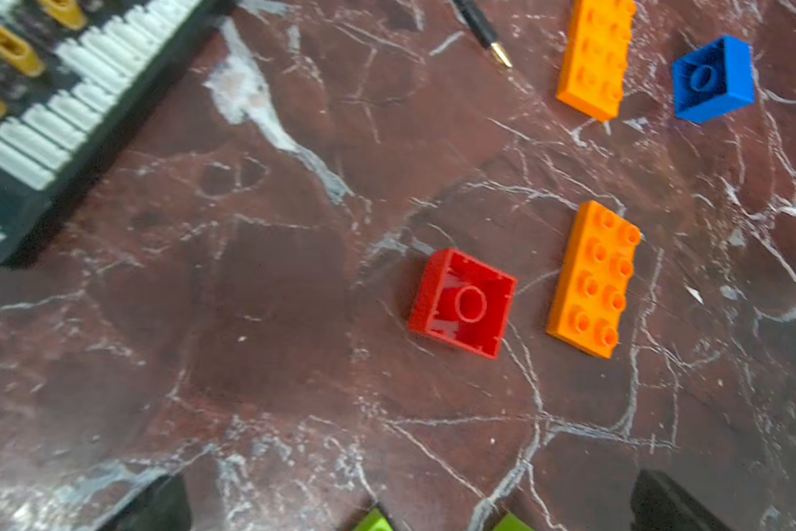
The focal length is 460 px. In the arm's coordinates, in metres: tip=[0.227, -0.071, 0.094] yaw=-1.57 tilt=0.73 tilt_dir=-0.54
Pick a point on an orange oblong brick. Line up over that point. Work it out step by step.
Orange oblong brick: at (604, 238)
Where the gripper would land: (313, 408)
Offset right in the image ≈ 0.136 m
Offset up in the image ≈ 0.065 m
Image right, in the arm's axes = (cos(yaw), sin(yaw)) = (cos(-1.57), sin(-1.57)) = (0.001, -1.000)
Image up, in the arm's axes = (-sin(yaw), cos(yaw)) = (1.000, 0.001)
Move = offset right × image right + offset up × image up = 0.136 × (0.001, -1.000) + 0.065 × (1.000, 0.001) = (0.065, -0.136) m
New position = tip + move = (0.227, -0.071) + (0.065, -0.136) = (0.292, -0.207) m
Length of the move = √(0.065² + (-0.136)²) = 0.151 m
Lined up before the move (within 0.02 m)? 0.151 ≥ 0.02, so no
